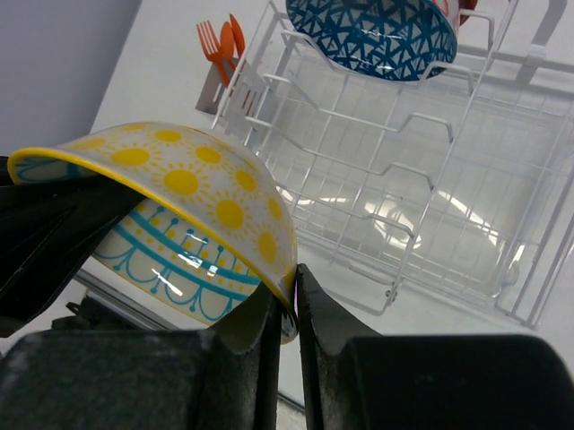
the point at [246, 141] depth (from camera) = 52.2 centimeters
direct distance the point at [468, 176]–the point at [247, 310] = 44.4 centimeters
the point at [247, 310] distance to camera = 9.8 centimeters
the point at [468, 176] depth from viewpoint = 46.1 centimeters
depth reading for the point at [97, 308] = 61.2 centimeters
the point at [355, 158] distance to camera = 51.2 centimeters
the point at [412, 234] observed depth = 47.3 centimeters
